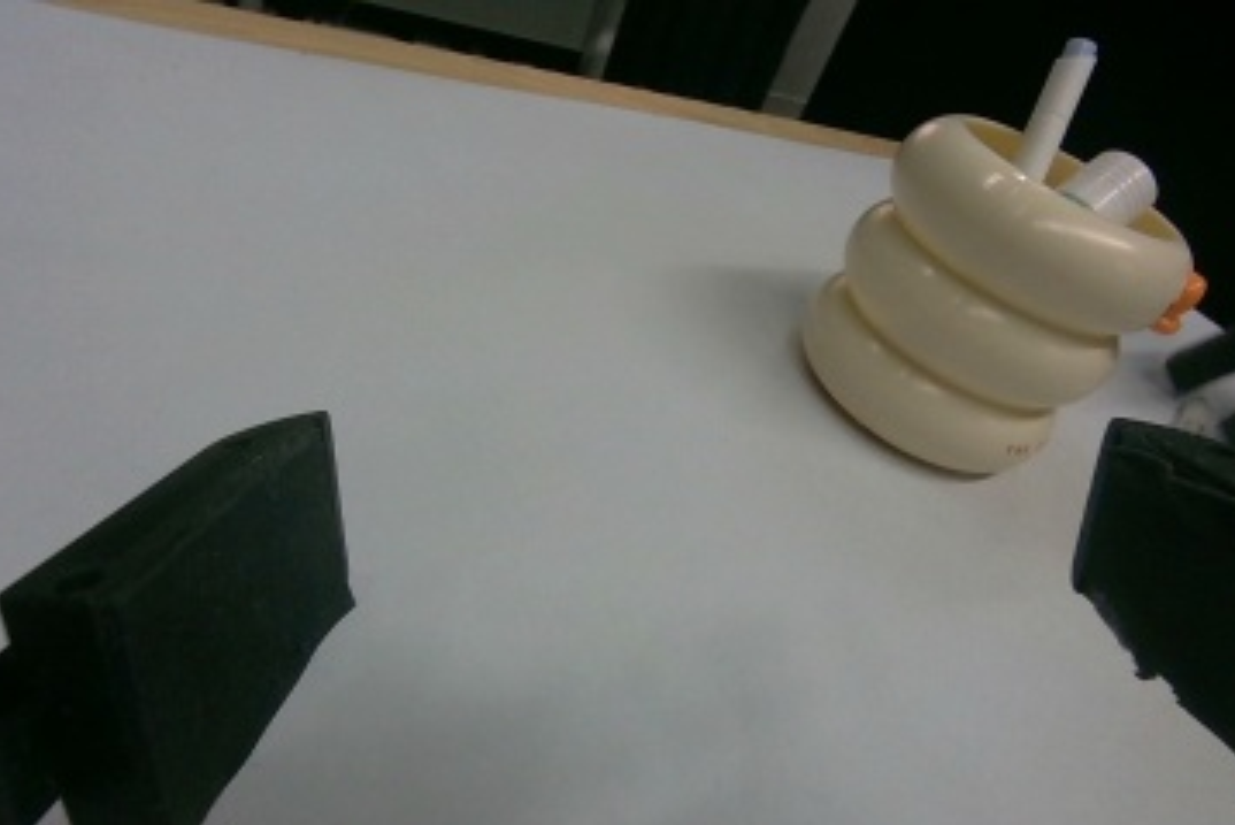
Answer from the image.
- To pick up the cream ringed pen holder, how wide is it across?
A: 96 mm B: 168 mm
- A: 96 mm
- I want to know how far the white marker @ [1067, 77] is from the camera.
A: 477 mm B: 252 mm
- B: 252 mm
